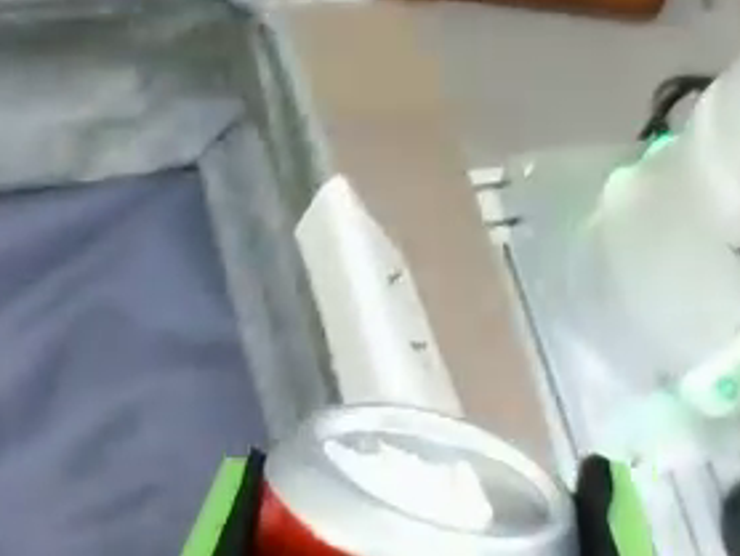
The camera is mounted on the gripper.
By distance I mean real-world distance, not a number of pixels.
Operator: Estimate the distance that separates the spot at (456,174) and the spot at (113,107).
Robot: 17.7 cm
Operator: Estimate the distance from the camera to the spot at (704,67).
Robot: 183.7 cm
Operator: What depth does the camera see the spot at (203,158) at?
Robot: 45.7 cm
